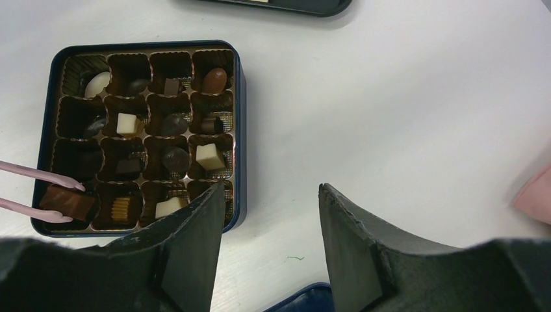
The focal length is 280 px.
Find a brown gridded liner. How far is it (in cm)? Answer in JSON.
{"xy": [159, 184], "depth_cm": 27.1}
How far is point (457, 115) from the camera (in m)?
0.309
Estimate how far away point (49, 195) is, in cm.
23.5
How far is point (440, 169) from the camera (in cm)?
29.8
